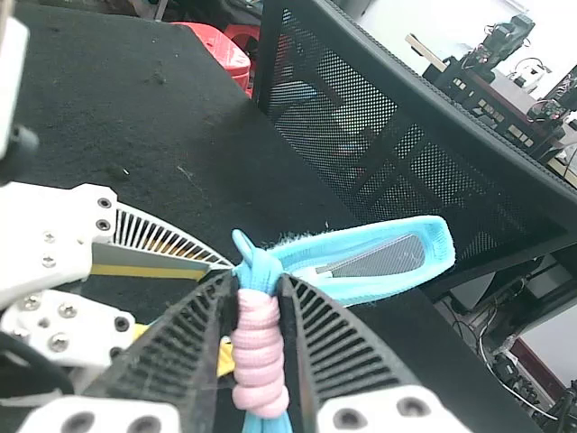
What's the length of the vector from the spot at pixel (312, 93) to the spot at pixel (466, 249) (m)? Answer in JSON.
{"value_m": 0.275}
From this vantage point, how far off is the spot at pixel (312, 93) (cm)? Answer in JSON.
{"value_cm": 53.5}
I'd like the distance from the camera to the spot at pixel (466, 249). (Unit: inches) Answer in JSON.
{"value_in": 19.7}
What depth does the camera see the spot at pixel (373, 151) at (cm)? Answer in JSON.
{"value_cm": 51.2}
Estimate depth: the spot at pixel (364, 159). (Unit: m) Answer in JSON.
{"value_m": 0.527}
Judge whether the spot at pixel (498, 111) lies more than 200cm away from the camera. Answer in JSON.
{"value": false}
